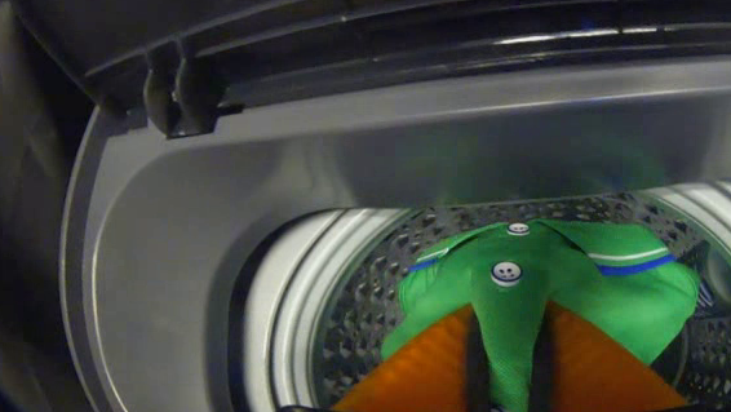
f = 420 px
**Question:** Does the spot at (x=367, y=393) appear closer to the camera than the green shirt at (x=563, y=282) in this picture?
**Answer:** Yes

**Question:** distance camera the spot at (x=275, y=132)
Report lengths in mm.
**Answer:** It's about 131 mm away.

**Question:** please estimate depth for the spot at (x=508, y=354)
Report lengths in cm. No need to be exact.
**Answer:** It's about 11 cm away.

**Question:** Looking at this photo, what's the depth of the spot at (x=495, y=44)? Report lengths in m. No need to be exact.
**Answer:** 0.10 m, roughly.

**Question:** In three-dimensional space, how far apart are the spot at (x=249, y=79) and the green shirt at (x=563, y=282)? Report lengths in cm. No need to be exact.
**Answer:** About 13 cm.

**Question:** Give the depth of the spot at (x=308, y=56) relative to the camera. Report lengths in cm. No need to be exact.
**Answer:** Estimated at 12 cm.

